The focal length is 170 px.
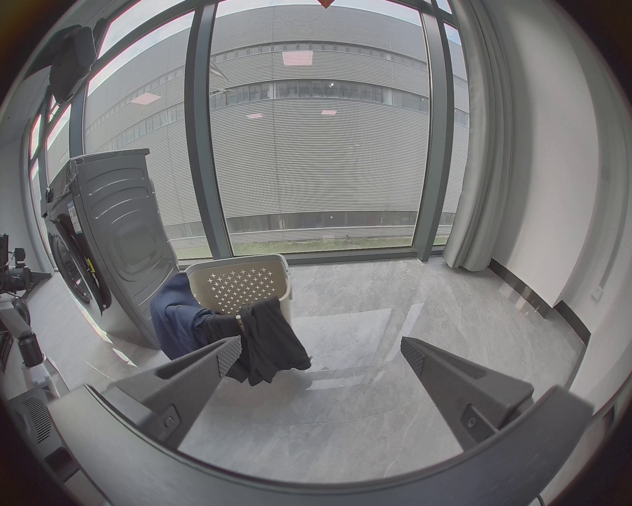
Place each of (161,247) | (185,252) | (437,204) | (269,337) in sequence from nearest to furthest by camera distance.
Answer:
(269,337)
(161,247)
(437,204)
(185,252)

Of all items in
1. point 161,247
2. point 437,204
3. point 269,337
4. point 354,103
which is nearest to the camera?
point 269,337

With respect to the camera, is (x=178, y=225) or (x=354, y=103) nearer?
(x=354, y=103)

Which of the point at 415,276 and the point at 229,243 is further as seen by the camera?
the point at 229,243

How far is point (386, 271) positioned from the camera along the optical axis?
1098 mm

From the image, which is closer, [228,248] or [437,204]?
[437,204]

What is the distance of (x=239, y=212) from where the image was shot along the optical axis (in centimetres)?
106.7

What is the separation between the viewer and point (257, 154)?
908 mm

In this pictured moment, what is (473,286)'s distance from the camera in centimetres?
88.7

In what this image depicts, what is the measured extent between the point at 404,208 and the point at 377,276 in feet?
1.800

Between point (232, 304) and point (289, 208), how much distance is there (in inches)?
26.95

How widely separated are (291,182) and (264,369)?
0.970 metres

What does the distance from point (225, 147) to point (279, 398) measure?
49.94 inches

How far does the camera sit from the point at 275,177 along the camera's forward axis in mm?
989

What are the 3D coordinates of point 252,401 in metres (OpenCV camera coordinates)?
(-0.213, 0.497, 0.438)

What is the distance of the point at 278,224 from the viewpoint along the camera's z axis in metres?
1.135

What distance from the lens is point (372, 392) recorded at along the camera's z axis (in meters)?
0.466

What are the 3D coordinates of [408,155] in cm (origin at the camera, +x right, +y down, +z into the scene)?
(61.9, -64.9, 97.1)

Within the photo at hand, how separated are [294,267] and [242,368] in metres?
0.805

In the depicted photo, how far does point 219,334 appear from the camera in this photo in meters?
0.378

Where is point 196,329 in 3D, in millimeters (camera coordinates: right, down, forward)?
(-294, 189, 345)

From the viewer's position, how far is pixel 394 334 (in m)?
0.671

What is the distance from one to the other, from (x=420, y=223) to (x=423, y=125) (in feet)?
2.307
